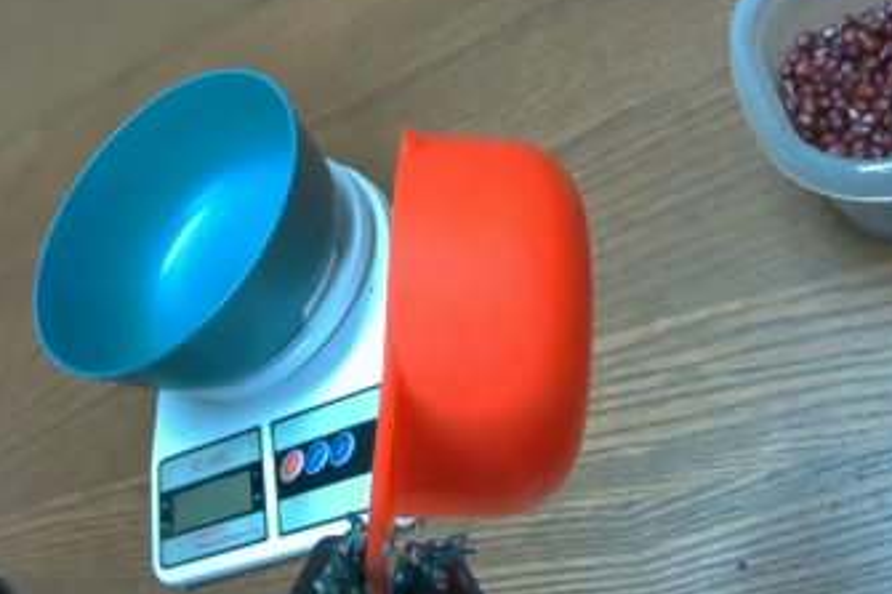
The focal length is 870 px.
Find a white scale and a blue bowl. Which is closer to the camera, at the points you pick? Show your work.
White scale: at (264, 440), depth ≈ 42.0 cm
Blue bowl: at (187, 251), depth ≈ 48.5 cm
Compare the depths: 42.0 < 48.5
Closer to the camera: white scale
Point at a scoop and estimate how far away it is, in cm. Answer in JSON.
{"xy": [525, 339], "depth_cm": 8.9}
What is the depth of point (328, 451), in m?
0.398
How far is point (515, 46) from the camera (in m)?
0.490
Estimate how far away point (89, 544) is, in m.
0.480
